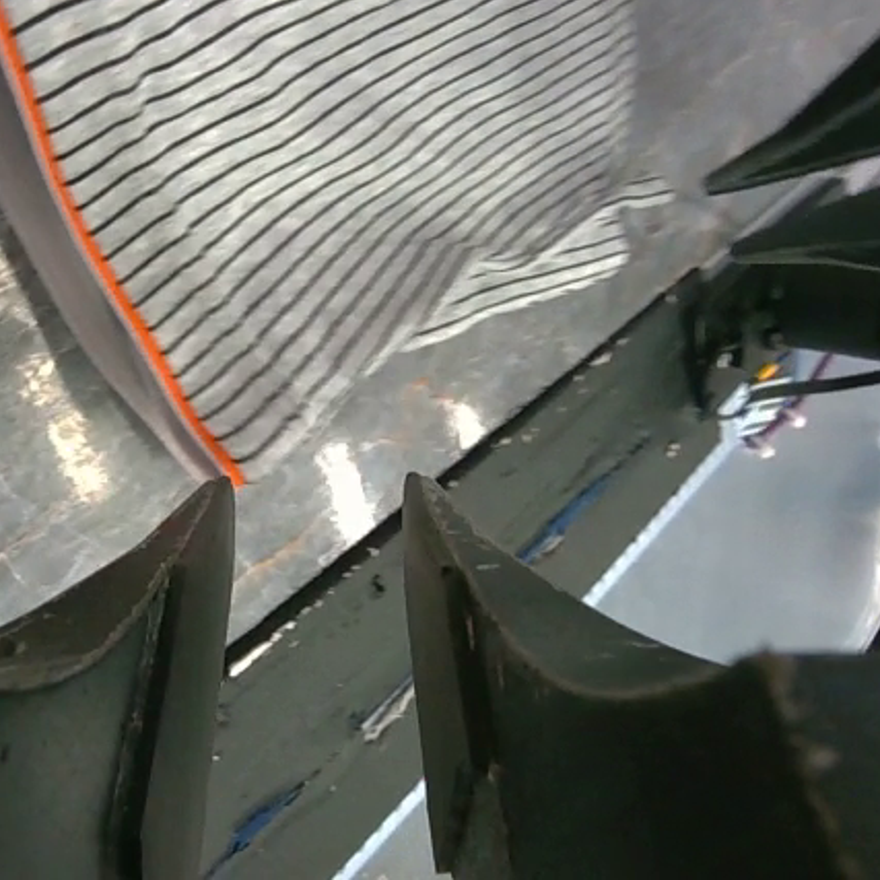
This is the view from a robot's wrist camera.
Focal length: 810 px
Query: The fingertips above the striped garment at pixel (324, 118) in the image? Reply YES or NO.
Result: NO
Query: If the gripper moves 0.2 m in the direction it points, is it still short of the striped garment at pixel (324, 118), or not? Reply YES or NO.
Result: NO
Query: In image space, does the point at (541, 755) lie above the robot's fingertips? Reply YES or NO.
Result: NO
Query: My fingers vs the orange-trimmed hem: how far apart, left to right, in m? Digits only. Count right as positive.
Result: -0.049
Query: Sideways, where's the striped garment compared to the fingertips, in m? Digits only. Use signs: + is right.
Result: +0.002
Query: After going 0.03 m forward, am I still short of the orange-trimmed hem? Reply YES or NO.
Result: YES
